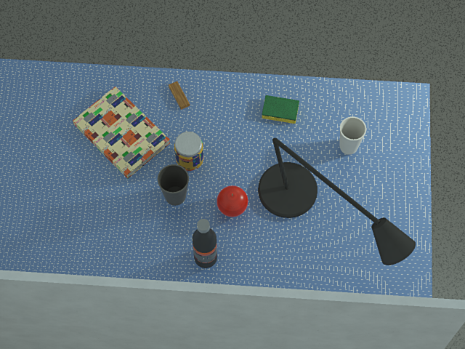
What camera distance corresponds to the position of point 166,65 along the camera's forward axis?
12.609ft

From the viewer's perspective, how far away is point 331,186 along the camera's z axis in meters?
2.396

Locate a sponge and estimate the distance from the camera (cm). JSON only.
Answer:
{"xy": [280, 109], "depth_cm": 274.2}

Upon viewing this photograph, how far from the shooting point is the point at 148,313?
230.6cm

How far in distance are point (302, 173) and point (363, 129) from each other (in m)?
0.198

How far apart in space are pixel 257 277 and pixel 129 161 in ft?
1.513

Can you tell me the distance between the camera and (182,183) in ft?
8.671

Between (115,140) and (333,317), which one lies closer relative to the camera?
(333,317)

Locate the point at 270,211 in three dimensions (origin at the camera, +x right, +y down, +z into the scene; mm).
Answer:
(99, 97, 2637)

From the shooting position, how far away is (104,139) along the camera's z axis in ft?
8.884

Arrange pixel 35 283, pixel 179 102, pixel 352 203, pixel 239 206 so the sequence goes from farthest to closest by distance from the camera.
pixel 179 102, pixel 239 206, pixel 352 203, pixel 35 283

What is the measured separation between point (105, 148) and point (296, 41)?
1399 millimetres

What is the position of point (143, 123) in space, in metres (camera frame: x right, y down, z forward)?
(-0.240, -0.136, 2.726)

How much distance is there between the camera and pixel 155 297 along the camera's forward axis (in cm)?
218.8

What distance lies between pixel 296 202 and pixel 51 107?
0.723 metres

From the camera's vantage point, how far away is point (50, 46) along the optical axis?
12.725 feet

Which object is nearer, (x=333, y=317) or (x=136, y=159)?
(x=333, y=317)

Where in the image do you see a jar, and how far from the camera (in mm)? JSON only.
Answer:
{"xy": [189, 150], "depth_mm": 2612}

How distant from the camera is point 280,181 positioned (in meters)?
2.663
